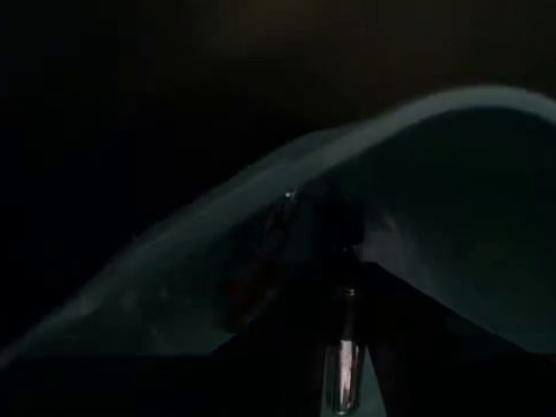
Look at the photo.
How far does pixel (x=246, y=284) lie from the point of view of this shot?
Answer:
About 4.9 inches.
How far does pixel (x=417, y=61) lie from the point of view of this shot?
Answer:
About 4.4 inches.
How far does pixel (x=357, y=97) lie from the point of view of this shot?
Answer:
About 4.3 inches.
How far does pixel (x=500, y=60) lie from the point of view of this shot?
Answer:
About 4.7 inches.
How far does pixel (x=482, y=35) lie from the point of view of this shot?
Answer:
About 4.5 inches.
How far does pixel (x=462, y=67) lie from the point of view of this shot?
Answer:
About 4.7 inches.
